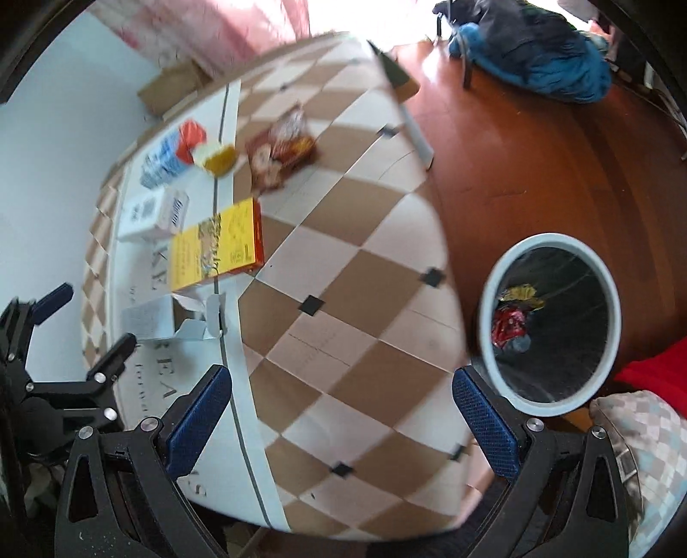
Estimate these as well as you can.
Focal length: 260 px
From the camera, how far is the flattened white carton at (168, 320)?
17.2cm.
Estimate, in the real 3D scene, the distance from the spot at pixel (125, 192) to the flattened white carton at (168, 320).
30.8cm.
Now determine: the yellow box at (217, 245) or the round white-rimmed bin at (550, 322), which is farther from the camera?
The round white-rimmed bin.
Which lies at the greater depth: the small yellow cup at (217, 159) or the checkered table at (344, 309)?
The small yellow cup.
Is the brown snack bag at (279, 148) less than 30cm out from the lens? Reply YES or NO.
YES.
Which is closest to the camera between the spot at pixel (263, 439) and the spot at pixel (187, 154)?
The spot at pixel (263, 439).
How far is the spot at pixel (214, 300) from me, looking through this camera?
19.3cm.
